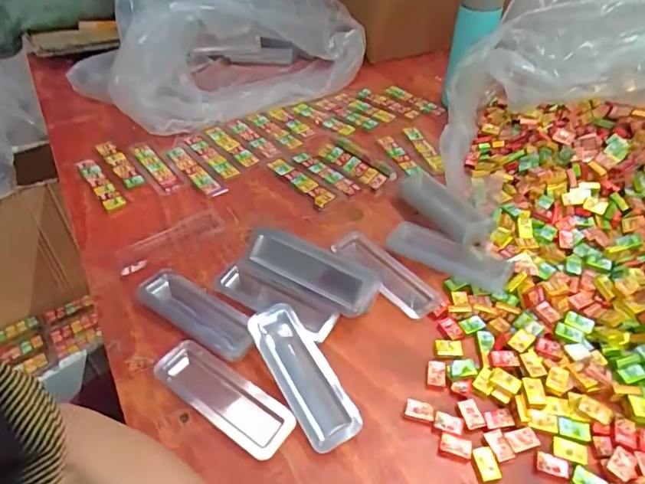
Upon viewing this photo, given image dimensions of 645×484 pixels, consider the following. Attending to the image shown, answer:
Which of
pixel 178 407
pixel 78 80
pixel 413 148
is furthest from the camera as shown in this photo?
pixel 78 80

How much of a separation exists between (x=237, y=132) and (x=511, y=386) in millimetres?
524

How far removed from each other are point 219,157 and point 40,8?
551 millimetres

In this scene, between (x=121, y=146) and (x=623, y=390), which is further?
(x=121, y=146)

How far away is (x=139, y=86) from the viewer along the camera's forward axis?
71.2 centimetres

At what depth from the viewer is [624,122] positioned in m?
0.645

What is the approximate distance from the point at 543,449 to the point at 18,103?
4.933ft

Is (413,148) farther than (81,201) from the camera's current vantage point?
Yes

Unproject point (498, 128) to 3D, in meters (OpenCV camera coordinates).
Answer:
(0.270, -0.175, 0.729)

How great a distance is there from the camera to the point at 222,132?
743mm

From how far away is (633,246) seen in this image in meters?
0.559

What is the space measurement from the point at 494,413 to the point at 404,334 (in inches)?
4.36

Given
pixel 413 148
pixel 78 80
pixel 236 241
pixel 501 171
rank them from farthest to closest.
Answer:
pixel 78 80 → pixel 413 148 → pixel 501 171 → pixel 236 241

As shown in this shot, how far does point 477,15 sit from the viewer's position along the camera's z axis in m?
0.708

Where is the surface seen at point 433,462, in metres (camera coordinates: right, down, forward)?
(0.093, 0.184, 0.395)

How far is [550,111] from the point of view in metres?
0.712

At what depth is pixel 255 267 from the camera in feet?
1.661

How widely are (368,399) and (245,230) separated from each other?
26.2 centimetres

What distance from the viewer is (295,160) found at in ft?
2.296

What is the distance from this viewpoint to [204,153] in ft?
2.297

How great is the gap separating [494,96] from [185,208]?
1.814ft

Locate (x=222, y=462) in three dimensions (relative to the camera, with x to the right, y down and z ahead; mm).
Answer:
(-83, 183, 393)

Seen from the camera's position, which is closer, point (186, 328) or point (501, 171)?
point (186, 328)
